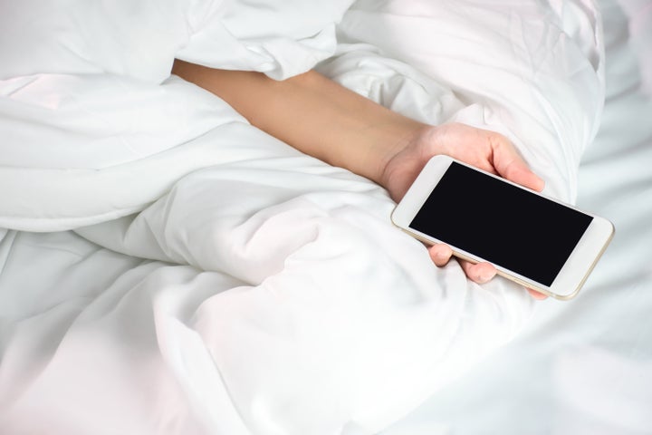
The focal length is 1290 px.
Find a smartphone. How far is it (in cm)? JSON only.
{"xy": [503, 227], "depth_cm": 85.1}
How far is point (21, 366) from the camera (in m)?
0.79
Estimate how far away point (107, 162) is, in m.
0.83
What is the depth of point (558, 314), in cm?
85.3
